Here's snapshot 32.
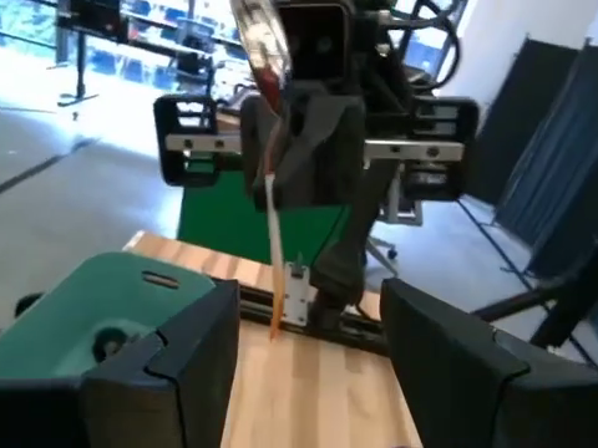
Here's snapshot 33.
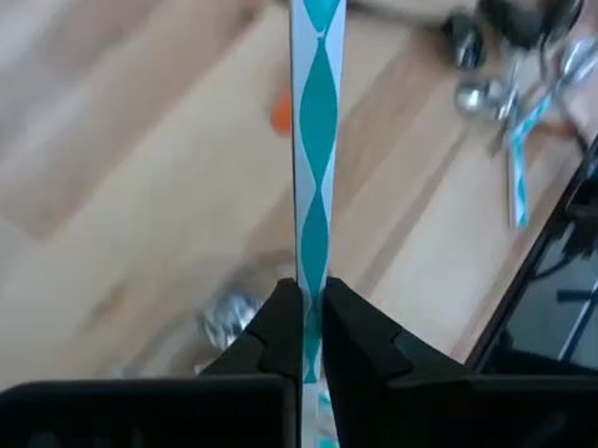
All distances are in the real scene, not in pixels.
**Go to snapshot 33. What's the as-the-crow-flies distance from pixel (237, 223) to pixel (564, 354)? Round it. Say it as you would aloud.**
thirty-seven centimetres

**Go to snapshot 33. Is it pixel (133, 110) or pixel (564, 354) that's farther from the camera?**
pixel (564, 354)

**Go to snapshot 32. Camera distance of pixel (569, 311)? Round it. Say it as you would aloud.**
sixty-six centimetres

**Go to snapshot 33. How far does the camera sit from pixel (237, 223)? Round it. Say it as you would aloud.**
twenty-six centimetres

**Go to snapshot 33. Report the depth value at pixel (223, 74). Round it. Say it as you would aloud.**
twenty-five centimetres

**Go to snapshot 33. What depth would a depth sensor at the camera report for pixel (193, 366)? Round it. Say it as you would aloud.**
twenty-five centimetres

